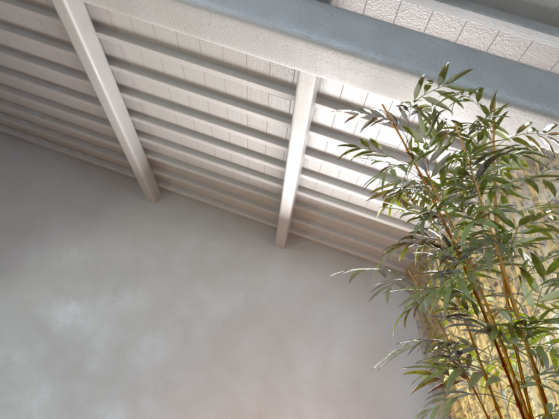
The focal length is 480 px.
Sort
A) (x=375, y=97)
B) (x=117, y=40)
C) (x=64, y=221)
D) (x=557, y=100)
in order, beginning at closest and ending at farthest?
(x=557, y=100) < (x=375, y=97) < (x=117, y=40) < (x=64, y=221)

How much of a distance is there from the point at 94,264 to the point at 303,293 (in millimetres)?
2930

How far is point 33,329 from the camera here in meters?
6.32

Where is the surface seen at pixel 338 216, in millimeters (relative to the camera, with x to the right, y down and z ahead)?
(721, 91, 5948)

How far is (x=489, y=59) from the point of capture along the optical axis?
2696 mm

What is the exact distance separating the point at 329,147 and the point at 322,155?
0.54 feet

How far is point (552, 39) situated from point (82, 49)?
11.6 feet

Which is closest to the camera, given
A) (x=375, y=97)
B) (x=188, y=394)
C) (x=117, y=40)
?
(x=375, y=97)

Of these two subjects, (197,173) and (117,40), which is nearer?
(117,40)

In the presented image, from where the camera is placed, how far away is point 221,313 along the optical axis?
6.53m

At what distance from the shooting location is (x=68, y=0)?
12.1 feet

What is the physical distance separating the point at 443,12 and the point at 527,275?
1745 mm

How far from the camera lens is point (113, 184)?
283 inches

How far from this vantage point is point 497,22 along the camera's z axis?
9.15 ft

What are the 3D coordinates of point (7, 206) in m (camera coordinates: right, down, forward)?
(-3.91, -0.04, 6.97)

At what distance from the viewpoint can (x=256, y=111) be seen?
447 cm

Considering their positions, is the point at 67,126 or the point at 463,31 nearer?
the point at 463,31

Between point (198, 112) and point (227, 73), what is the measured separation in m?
0.93

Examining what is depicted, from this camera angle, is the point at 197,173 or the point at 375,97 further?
the point at 197,173

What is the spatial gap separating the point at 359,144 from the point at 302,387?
3430mm

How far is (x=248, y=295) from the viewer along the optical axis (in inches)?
262

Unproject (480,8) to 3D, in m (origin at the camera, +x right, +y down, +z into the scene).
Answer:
(1.16, -1.16, 2.78)

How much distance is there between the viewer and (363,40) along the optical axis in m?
2.70
